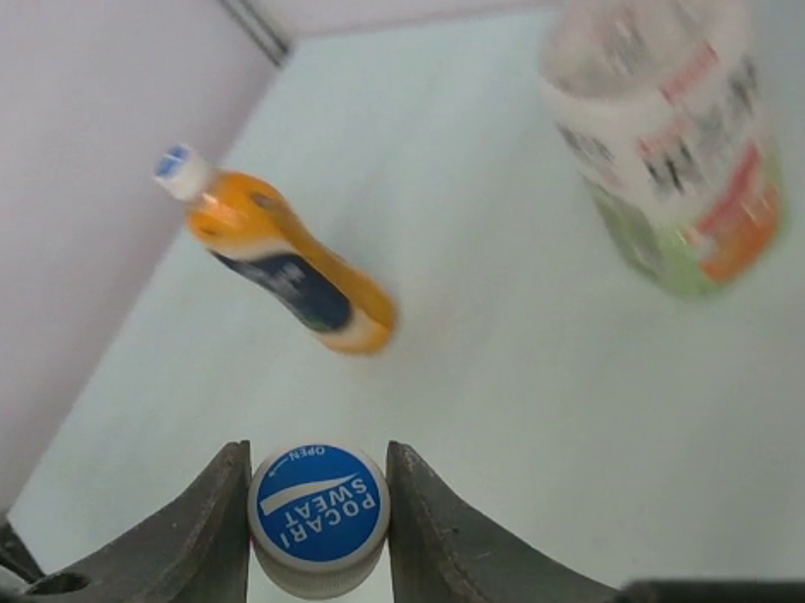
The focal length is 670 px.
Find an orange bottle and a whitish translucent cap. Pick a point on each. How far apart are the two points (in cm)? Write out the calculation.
Orange bottle: pixel (240, 216), depth ≈ 42.4 cm
Whitish translucent cap: pixel (184, 172), depth ≈ 40.5 cm
Offset across the image ≈ 3.9 cm
Depth offset = 42.4 - 40.5 = 1.9 cm
Straight-line distance = sqrt(offset across the image^2 + depth offset^2) = sqrt(3.9^2 + 1.9^2) = 4.3 cm
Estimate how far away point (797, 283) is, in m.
0.371
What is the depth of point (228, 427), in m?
0.619
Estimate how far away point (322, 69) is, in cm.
79.3
